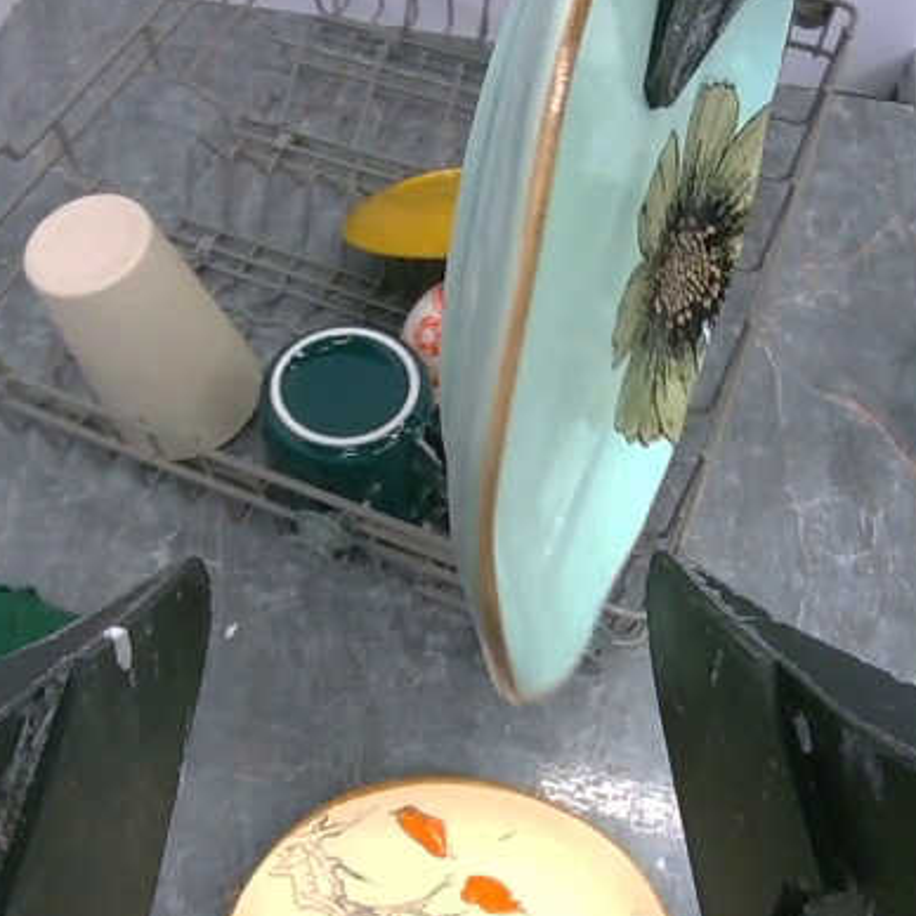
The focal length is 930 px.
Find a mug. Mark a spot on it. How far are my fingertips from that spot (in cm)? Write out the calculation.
Where the fingertips would meet: at (425, 579), depth ≈ 14.9 cm
Mug: at (345, 395), depth ≈ 42.9 cm
Ahead = object depth − fingertip depth = 42.9 − 14.9 = 28.0 cm
Right of the fingertips ≈ -4.0 cm
Down from the fingertips ≈ -5.0 cm
Straight-line distance = √(ahead² + right² + down²) = √(28.0² + (-4.0)² + (-5.0)²) = 28.7 cm
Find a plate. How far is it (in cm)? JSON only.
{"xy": [430, 903], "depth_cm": 39.9}
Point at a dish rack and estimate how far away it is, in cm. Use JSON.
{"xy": [305, 64], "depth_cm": 68.8}
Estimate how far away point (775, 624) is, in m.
0.112
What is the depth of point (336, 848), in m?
0.403
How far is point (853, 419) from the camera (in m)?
0.537
